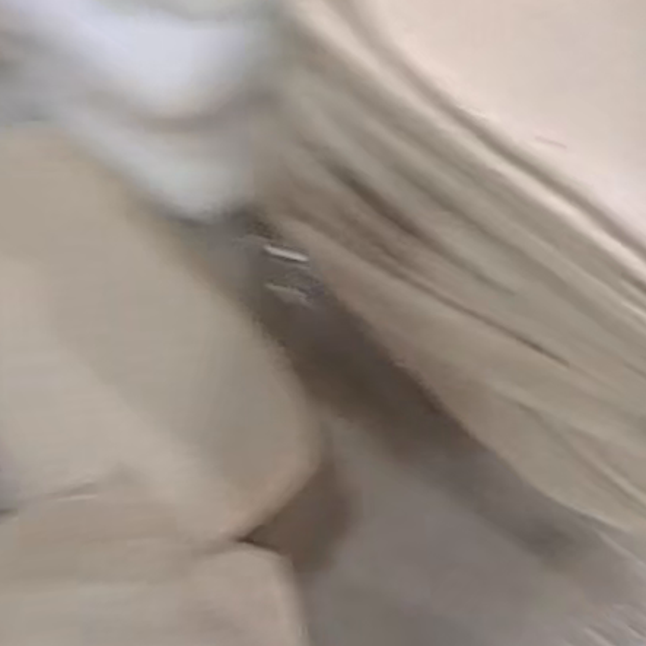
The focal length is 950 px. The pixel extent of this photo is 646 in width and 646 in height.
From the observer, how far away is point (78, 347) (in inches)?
32.82

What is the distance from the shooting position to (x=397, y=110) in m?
0.60

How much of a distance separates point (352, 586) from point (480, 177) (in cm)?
33.2

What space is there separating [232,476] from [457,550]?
18.5 centimetres

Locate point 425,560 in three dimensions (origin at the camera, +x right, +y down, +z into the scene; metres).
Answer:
(0.081, 0.188, 0.732)

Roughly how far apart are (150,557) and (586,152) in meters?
0.41

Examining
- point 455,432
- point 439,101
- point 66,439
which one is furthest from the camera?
point 455,432

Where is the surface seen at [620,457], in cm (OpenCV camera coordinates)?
(20.4, 9.3, 64.5)

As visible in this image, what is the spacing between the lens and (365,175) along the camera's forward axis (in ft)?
2.10

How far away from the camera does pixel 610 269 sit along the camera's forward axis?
541 mm

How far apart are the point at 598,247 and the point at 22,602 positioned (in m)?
0.45

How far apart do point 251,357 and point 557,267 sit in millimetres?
289

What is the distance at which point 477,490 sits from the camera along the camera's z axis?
75.3cm

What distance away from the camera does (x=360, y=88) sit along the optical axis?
24.03 inches

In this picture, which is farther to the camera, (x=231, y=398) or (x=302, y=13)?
(x=231, y=398)

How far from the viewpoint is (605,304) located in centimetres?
55.8

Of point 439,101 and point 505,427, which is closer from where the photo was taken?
point 439,101

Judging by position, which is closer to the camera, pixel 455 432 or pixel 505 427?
pixel 505 427

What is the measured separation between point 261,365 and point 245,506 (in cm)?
11.9

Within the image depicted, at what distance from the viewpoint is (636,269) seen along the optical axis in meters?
0.53

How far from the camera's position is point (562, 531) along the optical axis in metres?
0.72

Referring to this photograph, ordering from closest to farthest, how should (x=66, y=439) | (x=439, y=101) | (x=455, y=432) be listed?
(x=439, y=101), (x=66, y=439), (x=455, y=432)

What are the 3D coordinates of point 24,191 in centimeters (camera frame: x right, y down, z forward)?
(-26.8, -11.4, 88.2)
